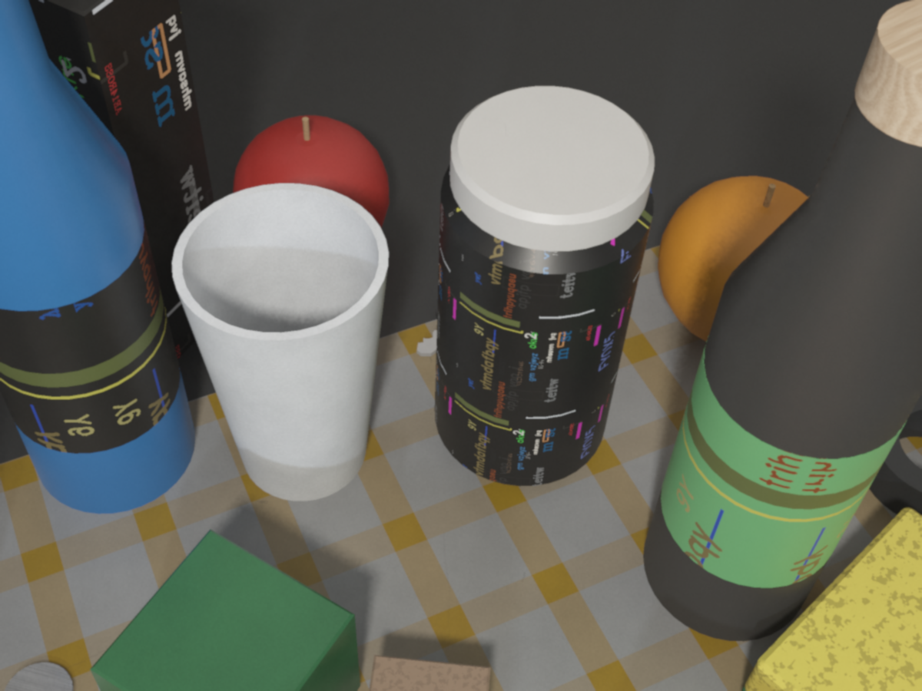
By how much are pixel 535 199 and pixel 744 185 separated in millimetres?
153

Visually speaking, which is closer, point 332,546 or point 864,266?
point 864,266

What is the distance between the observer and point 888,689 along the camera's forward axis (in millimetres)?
375

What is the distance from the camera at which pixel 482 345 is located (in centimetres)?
38.9

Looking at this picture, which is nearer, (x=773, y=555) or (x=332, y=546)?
(x=773, y=555)

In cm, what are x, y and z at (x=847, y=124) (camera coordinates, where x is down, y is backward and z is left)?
(-5.1, -27.4, -8.9)

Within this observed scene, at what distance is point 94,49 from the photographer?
36.2 centimetres

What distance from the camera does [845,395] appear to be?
1.002 ft

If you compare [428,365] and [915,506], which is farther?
[428,365]

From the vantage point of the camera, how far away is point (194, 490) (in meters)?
0.45

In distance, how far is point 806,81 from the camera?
613 millimetres

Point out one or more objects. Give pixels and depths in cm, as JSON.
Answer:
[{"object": "jar", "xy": [537, 279], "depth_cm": 35.5}, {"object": "cup", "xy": [284, 287], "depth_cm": 42.6}]

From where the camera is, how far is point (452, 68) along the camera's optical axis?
1.998 feet

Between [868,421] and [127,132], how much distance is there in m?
0.25

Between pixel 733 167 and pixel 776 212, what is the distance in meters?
0.12

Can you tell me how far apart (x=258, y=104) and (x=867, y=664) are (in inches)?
14.96

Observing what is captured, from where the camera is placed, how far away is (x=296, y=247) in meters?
0.41

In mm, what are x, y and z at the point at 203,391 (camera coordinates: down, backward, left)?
(18, -475, 103)
